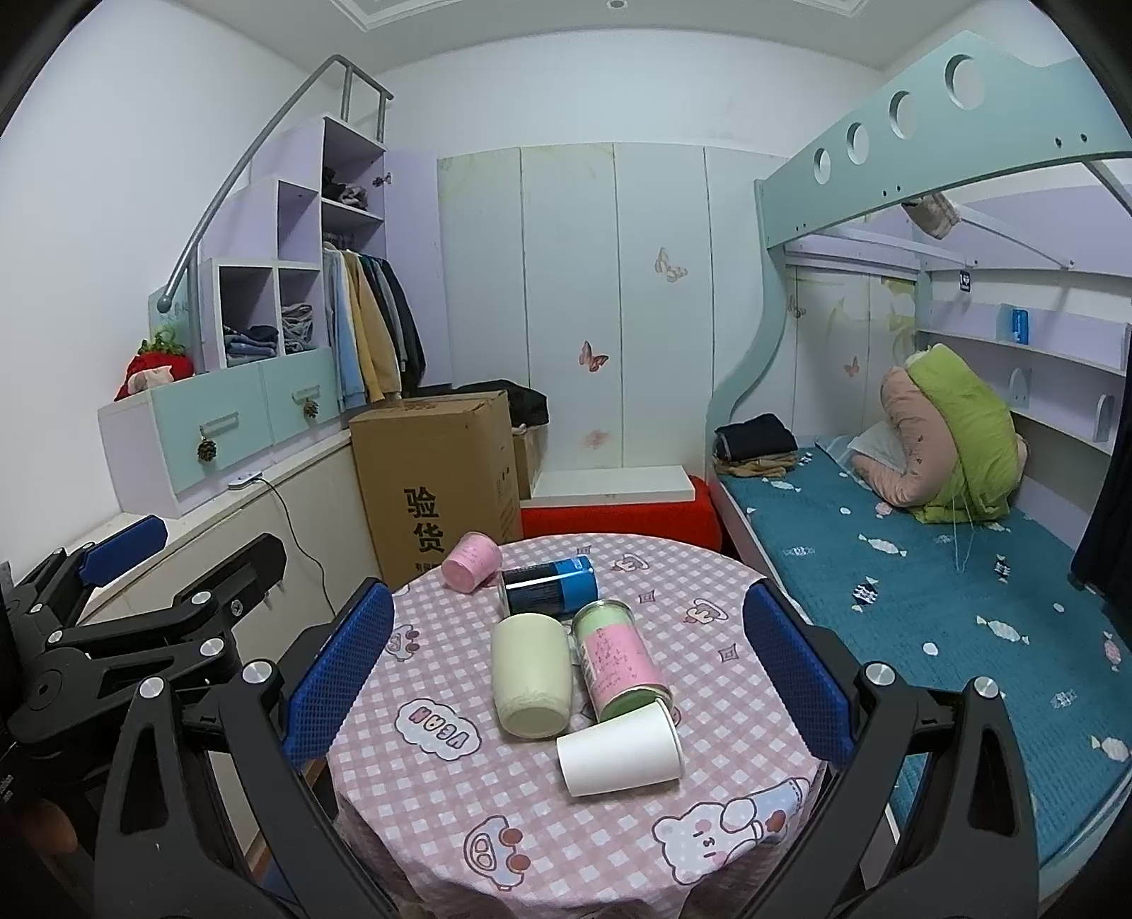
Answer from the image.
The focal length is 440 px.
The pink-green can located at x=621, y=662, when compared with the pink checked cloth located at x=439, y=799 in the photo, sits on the right.
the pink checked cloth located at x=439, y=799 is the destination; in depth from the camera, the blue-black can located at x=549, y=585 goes closer
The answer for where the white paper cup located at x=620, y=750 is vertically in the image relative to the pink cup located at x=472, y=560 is down.
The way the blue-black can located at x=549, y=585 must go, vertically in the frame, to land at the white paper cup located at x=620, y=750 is down.
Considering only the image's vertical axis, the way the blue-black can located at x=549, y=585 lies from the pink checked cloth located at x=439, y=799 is up.
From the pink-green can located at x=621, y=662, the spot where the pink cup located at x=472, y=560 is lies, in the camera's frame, 17.3 cm to the left, 3.8 cm up and 22.4 cm forward.
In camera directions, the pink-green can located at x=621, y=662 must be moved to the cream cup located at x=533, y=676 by 7.5 cm to the left, 0.9 cm down and 0.9 cm back.
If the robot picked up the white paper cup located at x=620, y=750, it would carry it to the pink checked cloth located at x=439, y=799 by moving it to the left in the frame.
